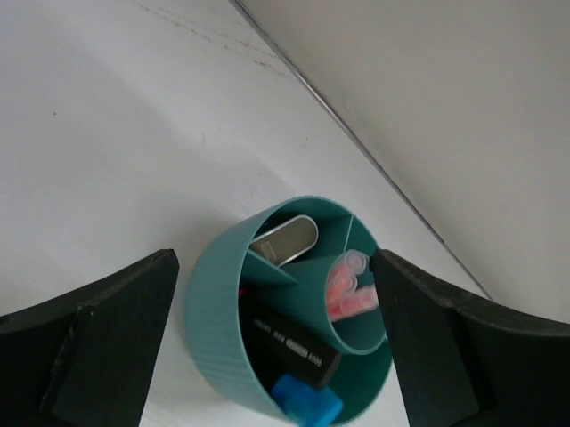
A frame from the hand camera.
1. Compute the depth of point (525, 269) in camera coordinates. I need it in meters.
About 0.563 m.
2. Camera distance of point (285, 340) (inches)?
About 7.7 in.
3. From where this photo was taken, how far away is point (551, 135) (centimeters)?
About 38.7 cm.
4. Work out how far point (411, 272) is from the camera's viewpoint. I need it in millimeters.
About 106 mm.
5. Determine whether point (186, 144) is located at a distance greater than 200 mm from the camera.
Yes.
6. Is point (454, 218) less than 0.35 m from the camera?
No.
